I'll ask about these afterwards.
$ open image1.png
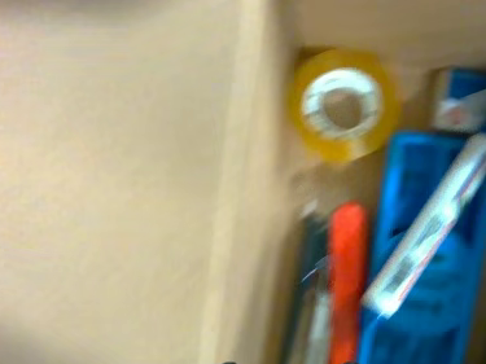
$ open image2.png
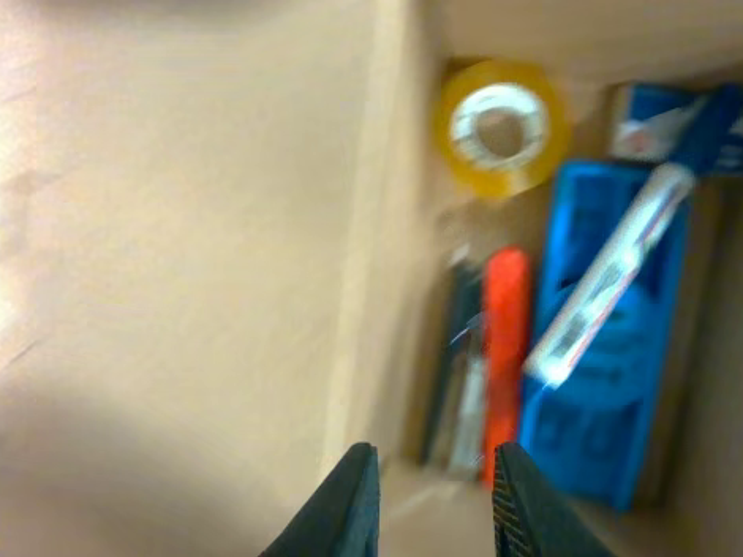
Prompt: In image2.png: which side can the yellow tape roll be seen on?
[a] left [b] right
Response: [b] right

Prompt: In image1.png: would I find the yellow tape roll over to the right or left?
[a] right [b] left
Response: [a] right

